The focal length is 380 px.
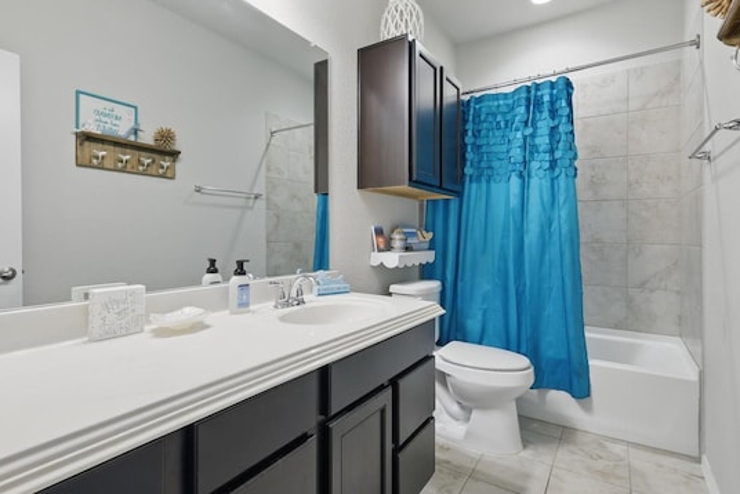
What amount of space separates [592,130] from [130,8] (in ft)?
8.92

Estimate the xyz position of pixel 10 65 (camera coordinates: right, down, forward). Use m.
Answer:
(-0.78, -0.39, 0.77)

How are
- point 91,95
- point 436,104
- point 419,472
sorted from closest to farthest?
point 91,95, point 419,472, point 436,104

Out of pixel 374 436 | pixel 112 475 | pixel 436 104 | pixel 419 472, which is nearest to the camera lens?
pixel 112 475

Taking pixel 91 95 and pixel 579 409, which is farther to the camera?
pixel 579 409

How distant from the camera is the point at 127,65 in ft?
3.21

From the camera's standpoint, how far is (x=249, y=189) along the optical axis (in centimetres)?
133

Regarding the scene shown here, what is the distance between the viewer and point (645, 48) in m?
2.48

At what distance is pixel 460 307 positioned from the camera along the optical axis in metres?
2.48

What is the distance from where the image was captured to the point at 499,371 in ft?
6.06

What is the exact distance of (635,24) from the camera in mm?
2497

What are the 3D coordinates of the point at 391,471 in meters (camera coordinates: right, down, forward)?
(0.06, 0.71, 1.25)

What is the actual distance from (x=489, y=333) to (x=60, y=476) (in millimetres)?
2209

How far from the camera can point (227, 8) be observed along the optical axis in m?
1.24

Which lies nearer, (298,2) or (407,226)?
(298,2)

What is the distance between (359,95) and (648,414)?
2157mm

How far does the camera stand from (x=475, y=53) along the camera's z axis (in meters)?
2.98

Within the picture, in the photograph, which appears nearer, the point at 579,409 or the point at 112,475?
the point at 112,475

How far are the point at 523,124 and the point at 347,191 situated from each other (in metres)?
1.15

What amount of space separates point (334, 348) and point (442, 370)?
118cm

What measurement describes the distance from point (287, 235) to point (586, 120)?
2271 mm

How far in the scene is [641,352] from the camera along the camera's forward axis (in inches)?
97.7

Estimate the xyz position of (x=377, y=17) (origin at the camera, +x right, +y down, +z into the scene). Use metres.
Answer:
(0.03, -1.25, 2.05)
